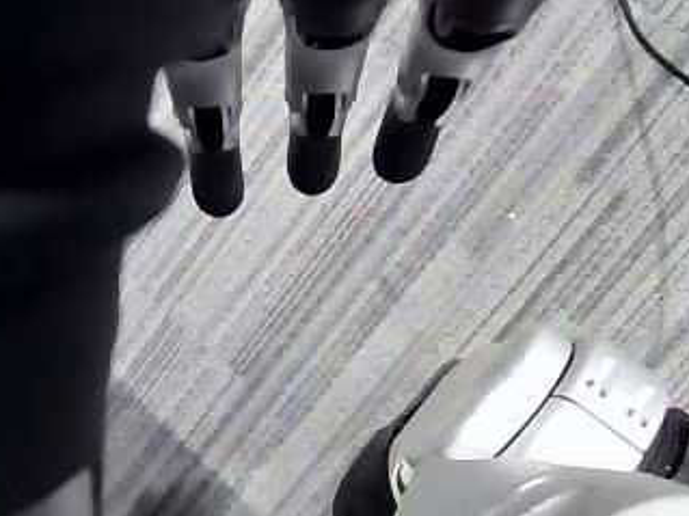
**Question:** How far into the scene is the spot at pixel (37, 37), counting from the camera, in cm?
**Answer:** 4.6cm

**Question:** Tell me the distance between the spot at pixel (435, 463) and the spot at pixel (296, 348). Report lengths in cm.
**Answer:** 34.0cm

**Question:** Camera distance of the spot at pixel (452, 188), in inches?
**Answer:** 23.5in

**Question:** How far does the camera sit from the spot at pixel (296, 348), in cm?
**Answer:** 60.3cm

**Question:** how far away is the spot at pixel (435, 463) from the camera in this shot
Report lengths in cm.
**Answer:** 27.3cm

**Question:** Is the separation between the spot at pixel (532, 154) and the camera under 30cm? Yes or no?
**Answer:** No

